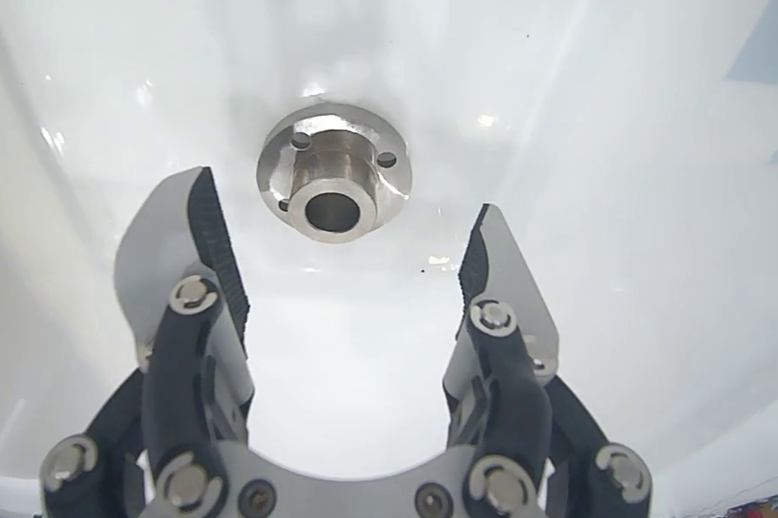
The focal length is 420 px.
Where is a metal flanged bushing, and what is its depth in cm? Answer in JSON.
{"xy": [333, 171], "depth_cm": 13.3}
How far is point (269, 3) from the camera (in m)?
0.118
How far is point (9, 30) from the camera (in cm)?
12.3
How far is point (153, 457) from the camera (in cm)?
6.2
